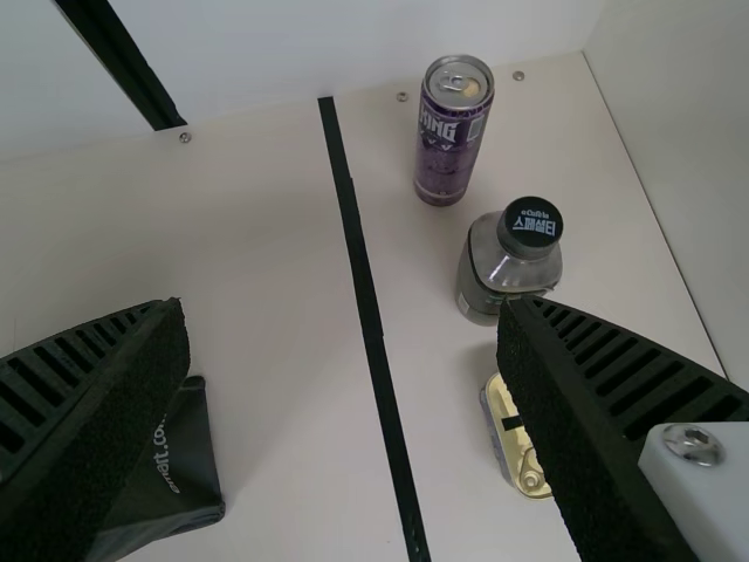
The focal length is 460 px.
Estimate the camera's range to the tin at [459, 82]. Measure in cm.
35.3 cm

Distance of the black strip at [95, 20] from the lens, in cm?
39.8 cm

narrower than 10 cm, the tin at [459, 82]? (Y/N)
Y

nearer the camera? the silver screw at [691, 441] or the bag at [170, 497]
the silver screw

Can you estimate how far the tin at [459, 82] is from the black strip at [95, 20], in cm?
32.2 cm

